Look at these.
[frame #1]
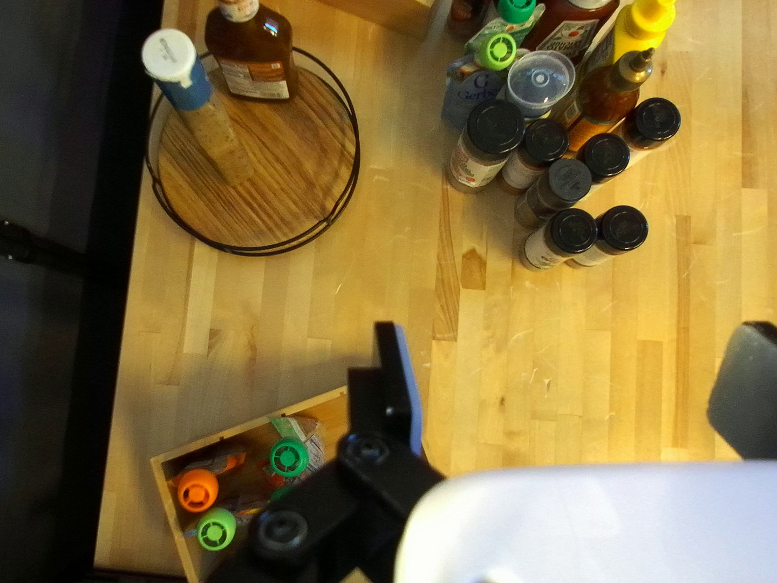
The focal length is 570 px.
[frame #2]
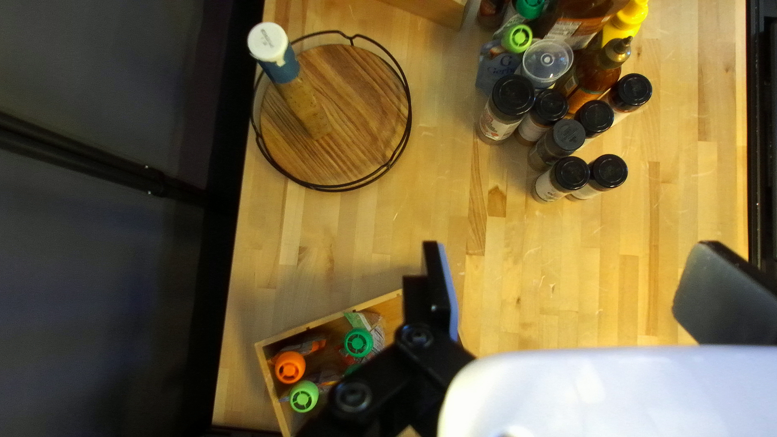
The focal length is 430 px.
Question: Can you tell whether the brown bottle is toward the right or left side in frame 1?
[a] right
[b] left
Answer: b

